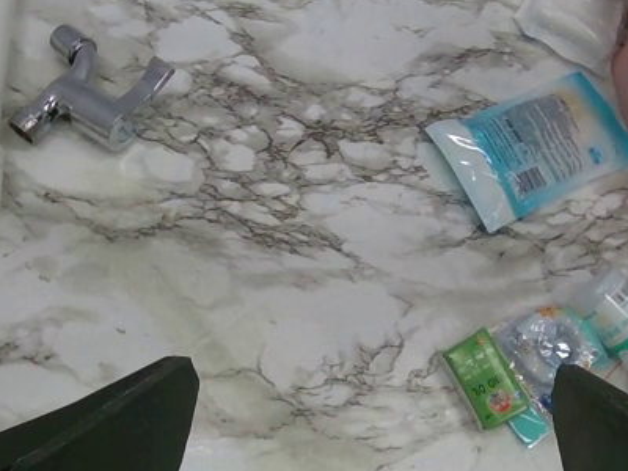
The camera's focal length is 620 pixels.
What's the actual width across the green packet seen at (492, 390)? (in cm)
Close to 3.5 centimetres.
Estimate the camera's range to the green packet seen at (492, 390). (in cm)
Somewhere near 39.5 centimetres.
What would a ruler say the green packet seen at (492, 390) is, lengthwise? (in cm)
That's around 5.8 centimetres.
